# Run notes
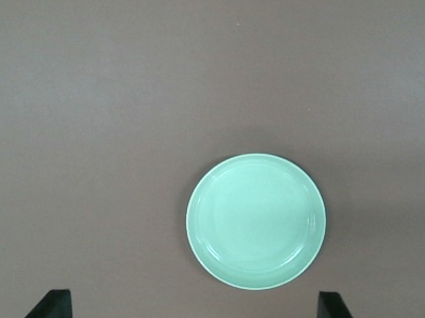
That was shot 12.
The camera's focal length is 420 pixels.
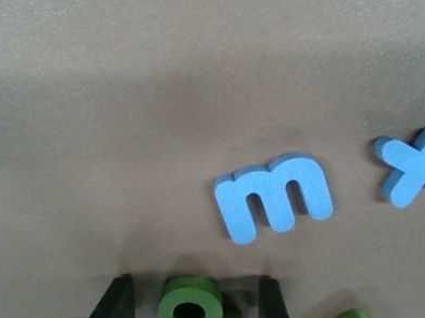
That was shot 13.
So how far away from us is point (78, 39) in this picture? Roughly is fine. 0.13m.
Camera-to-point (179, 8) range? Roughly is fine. Close to 0.13m.
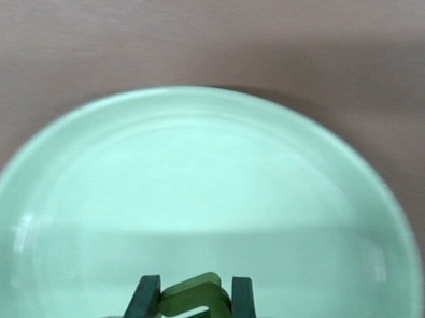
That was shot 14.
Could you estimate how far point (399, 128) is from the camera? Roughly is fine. Looks like 0.18m.
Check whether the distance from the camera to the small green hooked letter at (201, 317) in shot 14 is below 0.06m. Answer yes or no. no
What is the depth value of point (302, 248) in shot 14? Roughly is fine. The camera is 0.20m from point (302, 248) in shot 14.
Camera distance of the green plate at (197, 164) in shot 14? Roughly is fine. The camera is 0.19m from the green plate at (197, 164) in shot 14.
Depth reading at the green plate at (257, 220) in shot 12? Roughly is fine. Depth: 0.62m.
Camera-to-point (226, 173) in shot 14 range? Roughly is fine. Somewhere near 0.19m.
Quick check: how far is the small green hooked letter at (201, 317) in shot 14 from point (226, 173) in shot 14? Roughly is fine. It comes to 0.07m.
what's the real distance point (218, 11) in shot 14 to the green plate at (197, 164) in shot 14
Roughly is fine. roughly 0.07m
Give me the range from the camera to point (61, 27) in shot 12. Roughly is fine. 0.60m or so.
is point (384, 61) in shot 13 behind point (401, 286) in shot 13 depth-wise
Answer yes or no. no
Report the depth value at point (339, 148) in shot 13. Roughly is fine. Close to 0.14m.
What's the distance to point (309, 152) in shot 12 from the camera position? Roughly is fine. It's 0.61m away.
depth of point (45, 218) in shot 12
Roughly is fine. Depth: 0.63m.
